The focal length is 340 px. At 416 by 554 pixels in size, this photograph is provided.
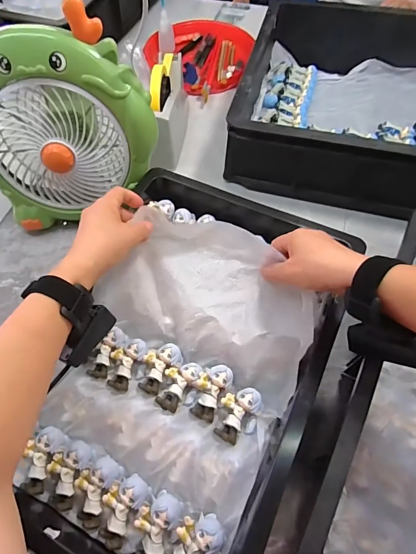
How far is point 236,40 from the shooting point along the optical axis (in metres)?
0.87

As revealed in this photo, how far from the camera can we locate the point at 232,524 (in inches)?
12.36

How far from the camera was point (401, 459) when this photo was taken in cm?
36.5

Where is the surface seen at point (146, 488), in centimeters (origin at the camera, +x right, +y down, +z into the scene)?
(-6.2, 21.4, 32.7)

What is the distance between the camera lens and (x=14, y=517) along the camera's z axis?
0.22 m

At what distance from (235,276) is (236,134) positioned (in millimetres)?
241

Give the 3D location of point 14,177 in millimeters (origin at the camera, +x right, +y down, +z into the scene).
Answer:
(-276, -140, 467)

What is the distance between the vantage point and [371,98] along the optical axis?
73.7 centimetres

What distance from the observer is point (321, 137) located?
0.53 m

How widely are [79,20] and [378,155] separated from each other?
1.341 ft

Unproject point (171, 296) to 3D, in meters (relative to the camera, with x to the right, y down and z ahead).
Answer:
(-0.047, 0.025, 0.418)

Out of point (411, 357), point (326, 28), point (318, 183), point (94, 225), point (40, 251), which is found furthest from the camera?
point (326, 28)

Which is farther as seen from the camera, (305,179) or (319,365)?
(305,179)

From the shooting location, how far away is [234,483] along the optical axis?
324 millimetres

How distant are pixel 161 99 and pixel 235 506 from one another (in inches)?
23.08

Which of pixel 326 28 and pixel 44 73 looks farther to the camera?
pixel 326 28

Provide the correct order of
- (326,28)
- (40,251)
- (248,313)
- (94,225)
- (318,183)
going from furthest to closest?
(326,28) > (318,183) > (40,251) > (248,313) > (94,225)

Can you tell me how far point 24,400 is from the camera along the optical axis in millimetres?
255

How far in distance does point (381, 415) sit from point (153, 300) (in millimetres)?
288

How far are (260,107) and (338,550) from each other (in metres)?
0.70

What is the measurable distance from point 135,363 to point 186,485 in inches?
5.63

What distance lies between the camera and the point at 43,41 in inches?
14.00
